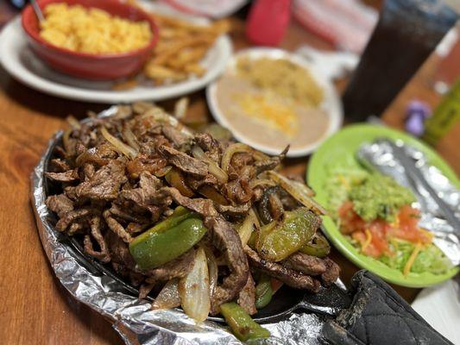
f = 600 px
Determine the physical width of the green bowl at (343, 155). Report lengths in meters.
I'd say 0.179 meters.

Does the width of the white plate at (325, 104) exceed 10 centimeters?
Yes.

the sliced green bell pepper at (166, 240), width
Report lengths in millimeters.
Maybe 28 millimeters.

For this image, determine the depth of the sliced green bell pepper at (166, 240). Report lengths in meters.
Depth: 0.459 meters.

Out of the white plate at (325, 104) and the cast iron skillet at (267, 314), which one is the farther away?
The white plate, I'd say.

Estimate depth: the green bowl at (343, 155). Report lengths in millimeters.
That's 650 millimeters.

